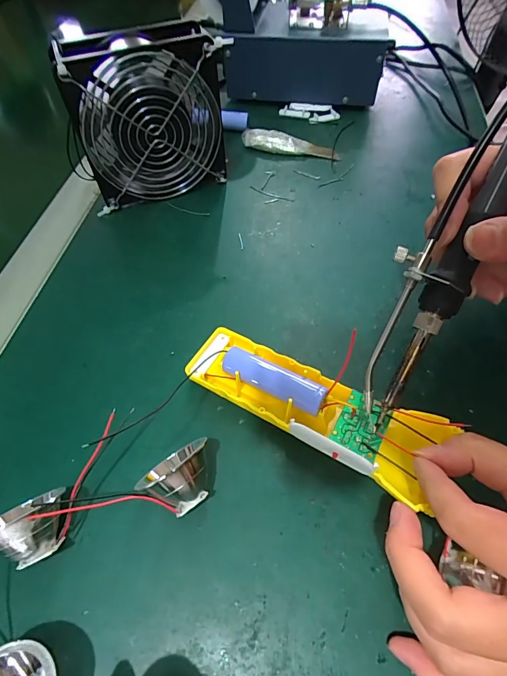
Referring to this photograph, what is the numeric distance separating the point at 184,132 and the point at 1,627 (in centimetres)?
35.4

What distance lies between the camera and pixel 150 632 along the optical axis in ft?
0.587

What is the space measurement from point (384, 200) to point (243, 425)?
0.260 metres

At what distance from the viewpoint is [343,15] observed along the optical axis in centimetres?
41.6

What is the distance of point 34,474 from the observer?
21.9cm

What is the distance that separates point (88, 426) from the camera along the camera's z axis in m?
0.236

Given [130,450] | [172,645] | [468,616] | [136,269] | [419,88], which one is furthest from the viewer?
[419,88]

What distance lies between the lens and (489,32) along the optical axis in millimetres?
550

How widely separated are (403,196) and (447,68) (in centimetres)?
26.6

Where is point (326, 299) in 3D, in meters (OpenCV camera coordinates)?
(0.057, -0.031, 0.291)

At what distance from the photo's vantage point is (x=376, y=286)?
0.296m

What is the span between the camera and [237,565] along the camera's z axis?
7.66 inches

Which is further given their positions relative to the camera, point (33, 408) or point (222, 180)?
point (222, 180)

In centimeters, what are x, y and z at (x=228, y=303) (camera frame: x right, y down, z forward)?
(-2.0, -2.8, 29.1)

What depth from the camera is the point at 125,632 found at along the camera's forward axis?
17.9 cm

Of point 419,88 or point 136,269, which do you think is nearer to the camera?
point 136,269

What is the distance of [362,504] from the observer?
0.685 ft

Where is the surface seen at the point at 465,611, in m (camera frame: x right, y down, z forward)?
(0.076, 0.098, 0.132)

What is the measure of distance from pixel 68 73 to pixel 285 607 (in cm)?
35.8

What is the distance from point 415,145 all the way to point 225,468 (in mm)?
390

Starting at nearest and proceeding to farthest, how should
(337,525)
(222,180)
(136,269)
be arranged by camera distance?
(337,525) < (136,269) < (222,180)

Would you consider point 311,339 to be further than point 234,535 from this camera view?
Yes

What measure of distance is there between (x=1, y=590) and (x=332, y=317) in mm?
257
